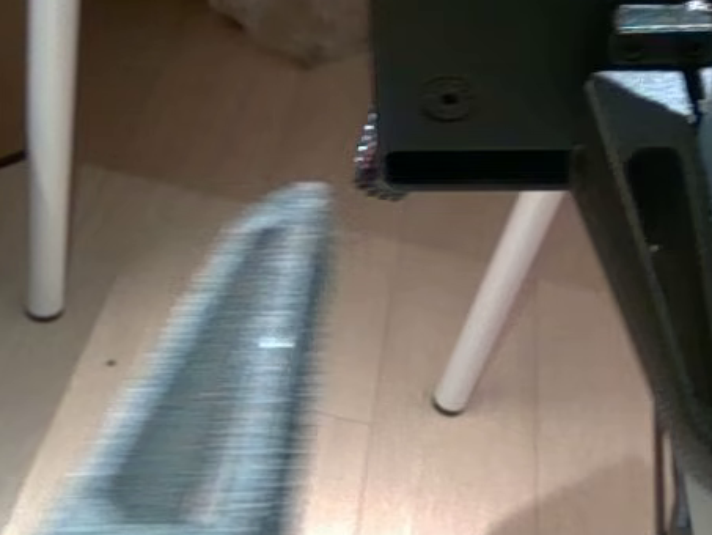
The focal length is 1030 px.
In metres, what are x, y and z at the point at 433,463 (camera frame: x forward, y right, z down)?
(1.153, 0.091, 0.222)

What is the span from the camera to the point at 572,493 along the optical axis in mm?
1183

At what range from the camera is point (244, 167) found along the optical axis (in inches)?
55.99

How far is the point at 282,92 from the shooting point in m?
1.557

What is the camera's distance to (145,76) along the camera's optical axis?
150.1cm

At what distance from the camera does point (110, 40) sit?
5.056 feet

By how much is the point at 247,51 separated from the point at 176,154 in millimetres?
276

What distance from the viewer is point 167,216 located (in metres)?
1.326

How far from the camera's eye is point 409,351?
49.41 inches

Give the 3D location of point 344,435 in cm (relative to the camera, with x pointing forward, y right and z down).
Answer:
(114.6, -0.8, 18.7)

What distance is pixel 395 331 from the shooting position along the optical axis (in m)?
1.272

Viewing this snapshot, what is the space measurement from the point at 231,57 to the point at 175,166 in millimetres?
274

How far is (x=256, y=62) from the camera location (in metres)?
1.590

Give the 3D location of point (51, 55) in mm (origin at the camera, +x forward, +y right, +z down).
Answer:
(925, -263, -185)
